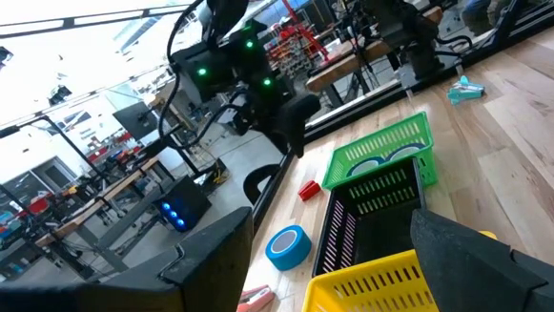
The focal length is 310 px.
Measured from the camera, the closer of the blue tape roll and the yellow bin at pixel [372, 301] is the yellow bin.
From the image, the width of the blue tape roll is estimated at six centimetres.
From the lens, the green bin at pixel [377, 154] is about forty-nine centimetres away.
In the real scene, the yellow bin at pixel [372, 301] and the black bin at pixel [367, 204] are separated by fifteen centimetres, point to point.
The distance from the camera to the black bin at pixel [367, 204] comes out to forty centimetres.
